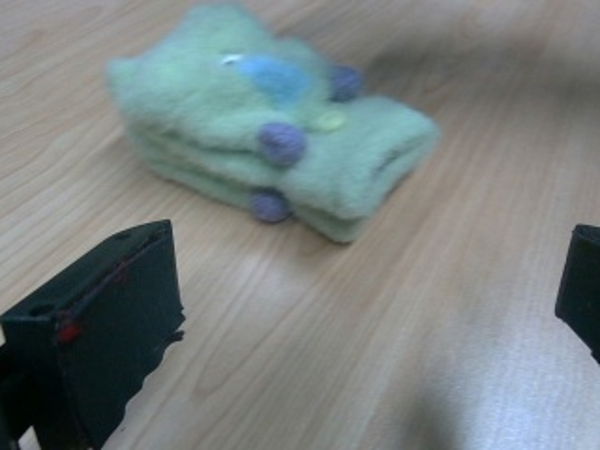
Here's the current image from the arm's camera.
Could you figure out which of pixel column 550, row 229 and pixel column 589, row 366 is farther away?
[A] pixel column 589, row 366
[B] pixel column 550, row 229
[B]
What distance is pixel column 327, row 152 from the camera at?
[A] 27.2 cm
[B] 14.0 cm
[B]
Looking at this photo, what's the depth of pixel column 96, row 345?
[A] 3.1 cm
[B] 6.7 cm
[B]
